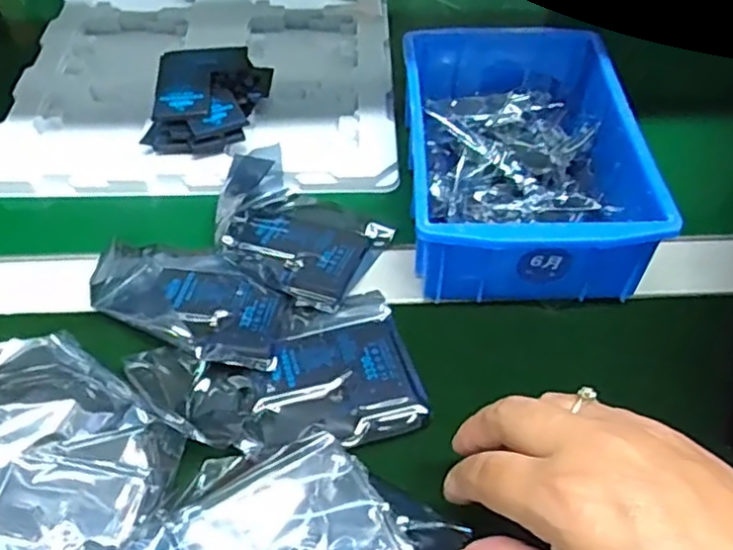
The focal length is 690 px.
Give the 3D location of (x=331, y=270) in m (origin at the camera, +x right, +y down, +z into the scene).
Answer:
(-0.020, -0.003, 0.402)

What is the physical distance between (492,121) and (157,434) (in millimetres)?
274

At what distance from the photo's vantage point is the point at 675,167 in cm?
57.7

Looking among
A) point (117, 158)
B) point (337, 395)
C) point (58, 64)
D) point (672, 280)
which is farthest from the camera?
point (58, 64)

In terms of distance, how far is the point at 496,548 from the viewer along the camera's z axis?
0.819 feet

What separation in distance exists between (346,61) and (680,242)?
0.928 ft

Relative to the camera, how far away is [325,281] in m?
0.398

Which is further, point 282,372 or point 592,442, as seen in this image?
point 282,372

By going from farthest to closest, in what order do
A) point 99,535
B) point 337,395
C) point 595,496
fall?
point 337,395, point 99,535, point 595,496

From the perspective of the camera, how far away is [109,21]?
591mm

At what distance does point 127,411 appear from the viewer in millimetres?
341

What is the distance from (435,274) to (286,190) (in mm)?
133

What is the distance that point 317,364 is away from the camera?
0.360 m

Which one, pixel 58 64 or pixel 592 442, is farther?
pixel 58 64

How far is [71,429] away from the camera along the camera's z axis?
32.9 cm

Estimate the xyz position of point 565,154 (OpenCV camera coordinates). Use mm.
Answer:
(122, -74, 424)

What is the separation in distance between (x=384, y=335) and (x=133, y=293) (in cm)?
14.3

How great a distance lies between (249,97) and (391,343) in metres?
0.214

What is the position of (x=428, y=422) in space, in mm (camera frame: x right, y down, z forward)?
(31, 73, 341)

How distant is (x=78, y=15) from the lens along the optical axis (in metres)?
0.589

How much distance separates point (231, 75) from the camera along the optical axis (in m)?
0.477

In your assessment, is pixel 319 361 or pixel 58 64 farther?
pixel 58 64

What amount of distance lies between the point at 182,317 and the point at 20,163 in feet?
0.608
